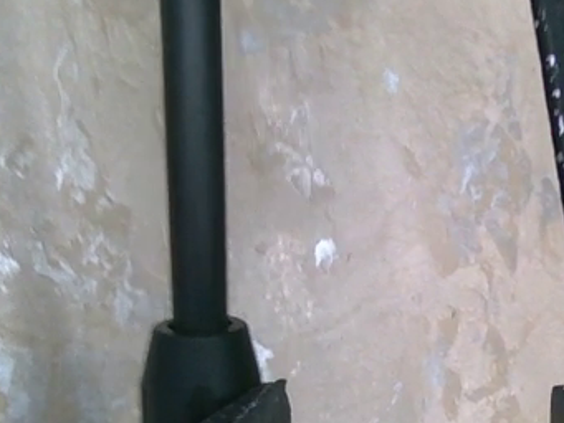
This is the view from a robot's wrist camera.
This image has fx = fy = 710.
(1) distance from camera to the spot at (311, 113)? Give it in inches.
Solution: Its depth is about 10.4 in.
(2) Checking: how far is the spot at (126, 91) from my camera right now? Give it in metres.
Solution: Estimated at 0.248 m.
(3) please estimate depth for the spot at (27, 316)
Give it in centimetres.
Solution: About 23.0 cm.
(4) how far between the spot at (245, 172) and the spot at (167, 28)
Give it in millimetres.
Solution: Looks like 113 mm.
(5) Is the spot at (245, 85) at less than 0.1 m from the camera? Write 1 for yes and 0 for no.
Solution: 0
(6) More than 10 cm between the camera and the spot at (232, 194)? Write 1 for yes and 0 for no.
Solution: 1
